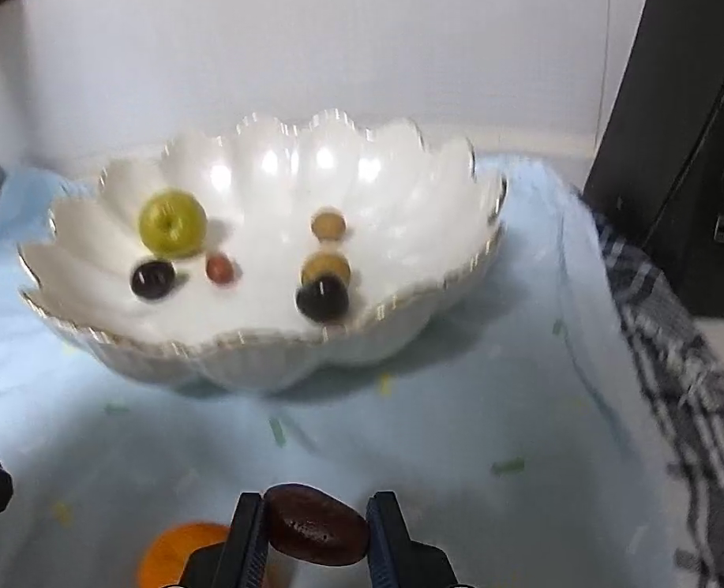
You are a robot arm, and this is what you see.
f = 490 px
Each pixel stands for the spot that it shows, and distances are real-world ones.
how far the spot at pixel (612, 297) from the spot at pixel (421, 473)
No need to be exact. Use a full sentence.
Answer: In the real scene, the spot at pixel (612, 297) and the spot at pixel (421, 473) are separated by 19 centimeters, point to point.
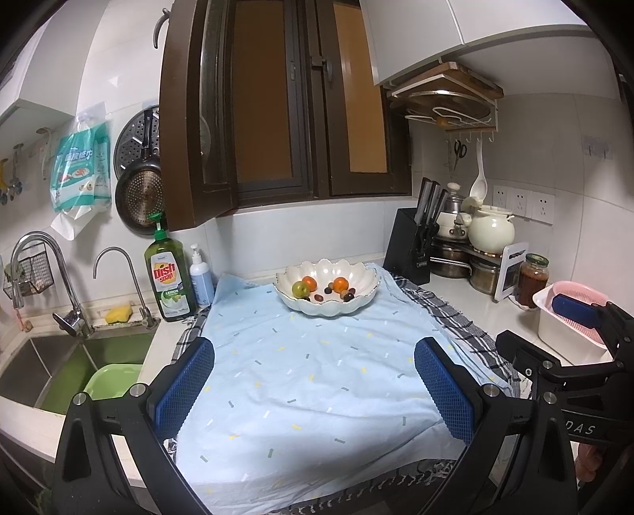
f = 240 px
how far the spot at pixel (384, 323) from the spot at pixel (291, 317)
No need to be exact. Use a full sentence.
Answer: In the real scene, the spot at pixel (384, 323) and the spot at pixel (291, 317) are separated by 23 centimeters, point to point.
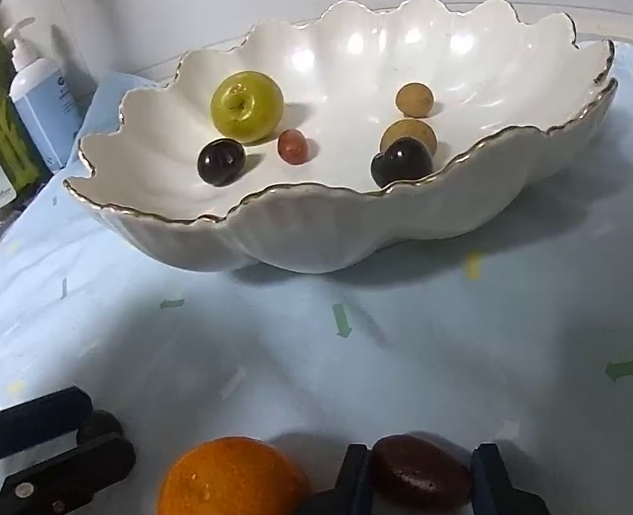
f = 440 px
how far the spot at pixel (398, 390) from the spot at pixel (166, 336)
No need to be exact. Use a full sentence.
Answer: In the real scene, the spot at pixel (398, 390) and the spot at pixel (166, 336) are separated by 11 centimeters, point to point.
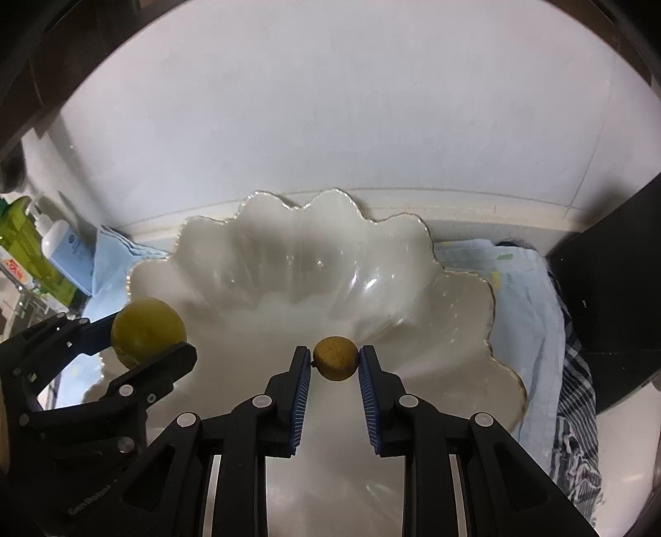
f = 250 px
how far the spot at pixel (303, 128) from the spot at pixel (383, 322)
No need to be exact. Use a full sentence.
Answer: In the real scene, the spot at pixel (303, 128) and the spot at pixel (383, 322) are separated by 15 centimeters, point to point.
